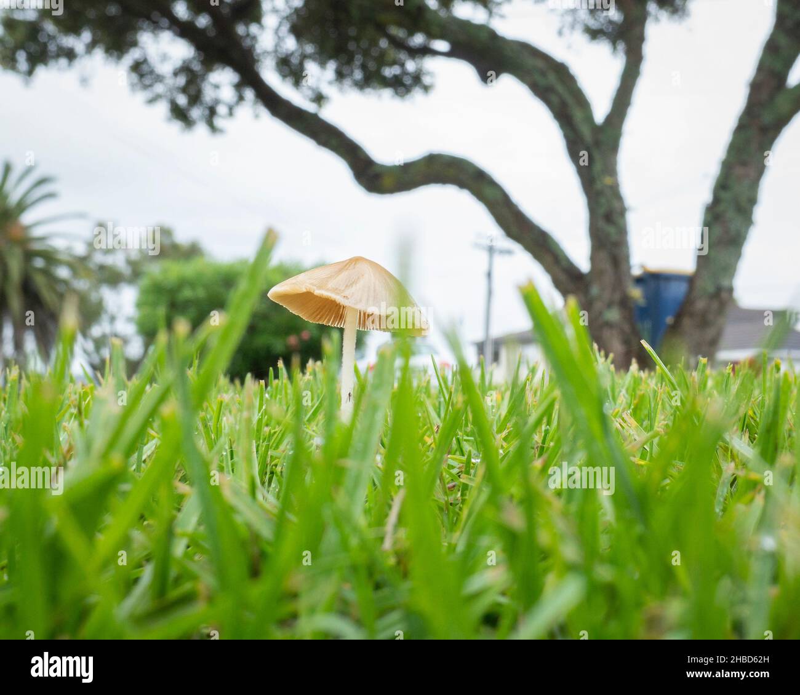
<question>From this vantage point, how far off is the mushroom stem seen at x=348, y=361?</question>
<answer>166 mm</answer>
<question>Depth to the mushroom seen at x=352, y=307, please.</question>
<answer>165 mm</answer>
<question>How long would a straight line from the mushroom stem seen at x=348, y=361 to the mushroom seen at x=352, y=307 be?</question>
<answer>11 mm</answer>
<question>How far off is the spot at x=545, y=333 from whoever took this picture?</question>
<answer>140 mm</answer>
<question>What's the camera's distance to the spot at x=736, y=567?</question>
<answer>139 mm</answer>
<question>What's the range from the camera to the spot at x=88, y=513?</question>
<answer>139 mm</answer>
<question>Straight-line distance, the spot at x=545, y=333 to the spot at x=736, y=567?</question>
<answer>49 mm</answer>
